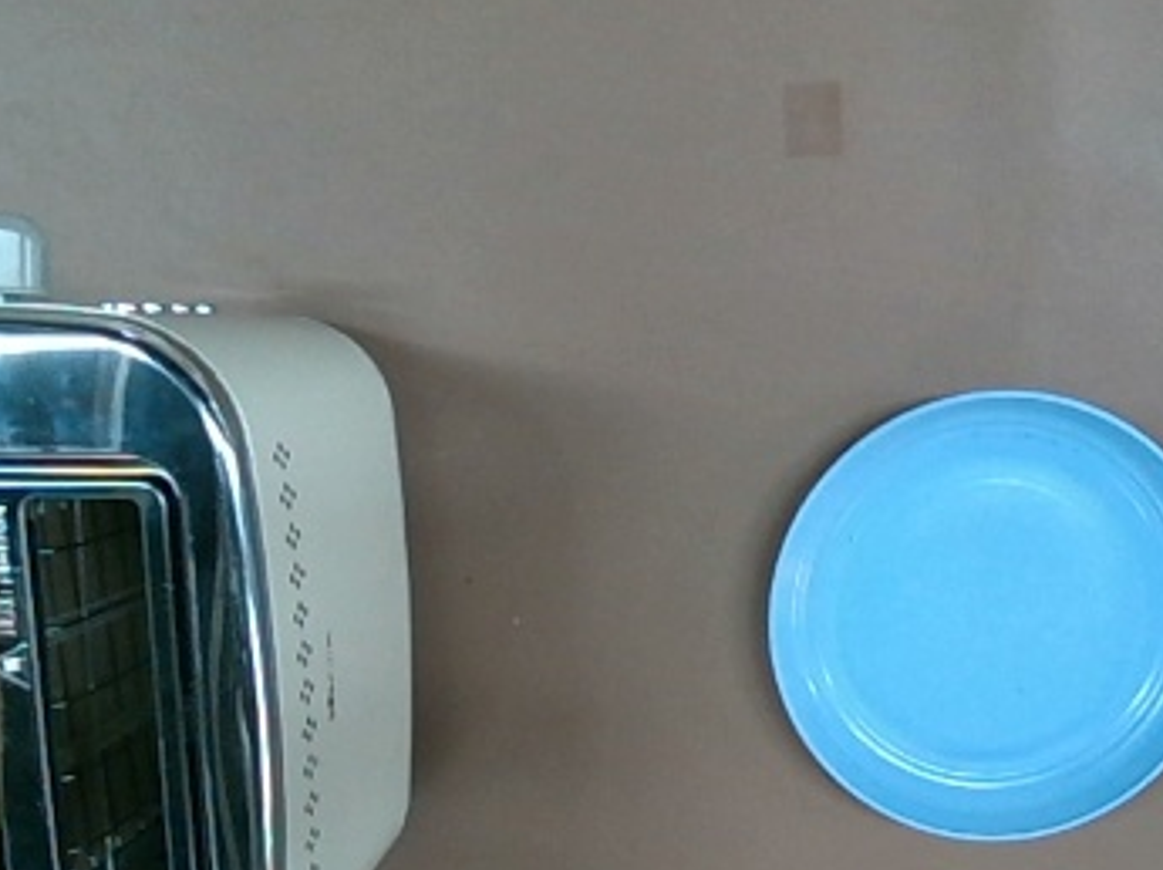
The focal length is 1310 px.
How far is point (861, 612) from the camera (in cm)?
57.5
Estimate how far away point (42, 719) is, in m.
0.40
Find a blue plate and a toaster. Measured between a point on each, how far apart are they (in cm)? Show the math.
Blue plate: pixel (999, 591), depth: about 57.5 cm
Toaster: pixel (166, 473), depth: about 38.8 cm
Difference across the image: about 28.4 cm
Depth difference = 57.5 - 38.8 = 18.7 cm
Total distance = sqrt(difference across the image^2 + depth difference^2) = sqrt(28.4^2 + 18.7^2) = 34.0 cm
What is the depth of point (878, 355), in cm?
56.2
